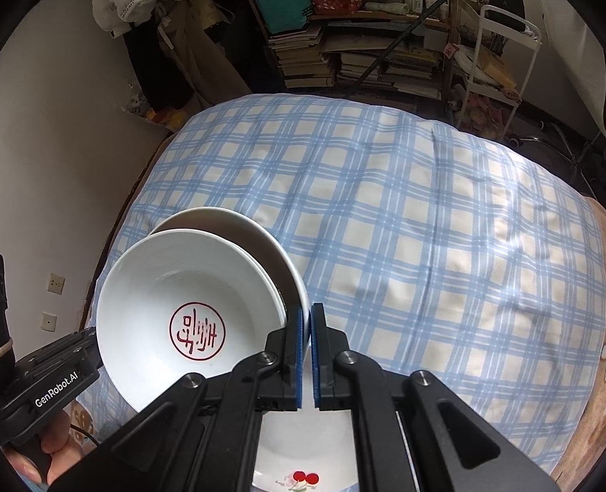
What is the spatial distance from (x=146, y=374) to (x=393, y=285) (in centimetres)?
22.6

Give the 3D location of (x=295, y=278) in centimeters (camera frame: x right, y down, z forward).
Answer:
(-0.3, 1.6, 11.9)

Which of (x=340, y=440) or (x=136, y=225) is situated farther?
(x=136, y=225)

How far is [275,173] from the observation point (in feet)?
1.023

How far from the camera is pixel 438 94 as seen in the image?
0.689 meters

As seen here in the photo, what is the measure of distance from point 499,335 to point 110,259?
616 millimetres

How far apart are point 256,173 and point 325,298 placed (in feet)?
0.637

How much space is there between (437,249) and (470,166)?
135 mm

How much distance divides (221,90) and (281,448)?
1134 mm

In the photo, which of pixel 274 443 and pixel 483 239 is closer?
pixel 274 443

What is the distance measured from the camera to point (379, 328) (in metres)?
0.217

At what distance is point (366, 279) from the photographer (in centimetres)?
23.4

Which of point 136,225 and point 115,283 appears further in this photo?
point 136,225

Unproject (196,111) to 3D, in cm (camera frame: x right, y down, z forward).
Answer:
(-46.9, -59.4, 87.4)

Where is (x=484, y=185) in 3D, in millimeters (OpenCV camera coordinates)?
(233, -78, 238)

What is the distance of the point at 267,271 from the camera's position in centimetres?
12.6

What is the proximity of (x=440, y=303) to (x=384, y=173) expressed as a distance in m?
0.160

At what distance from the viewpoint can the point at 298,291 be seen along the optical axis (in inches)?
4.67

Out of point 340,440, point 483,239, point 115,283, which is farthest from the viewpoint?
point 483,239

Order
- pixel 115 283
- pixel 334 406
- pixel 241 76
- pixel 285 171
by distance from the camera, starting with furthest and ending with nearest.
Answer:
1. pixel 241 76
2. pixel 285 171
3. pixel 115 283
4. pixel 334 406

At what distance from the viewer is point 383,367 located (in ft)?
0.673

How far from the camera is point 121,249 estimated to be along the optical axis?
35.8 centimetres

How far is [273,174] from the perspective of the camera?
1.024ft
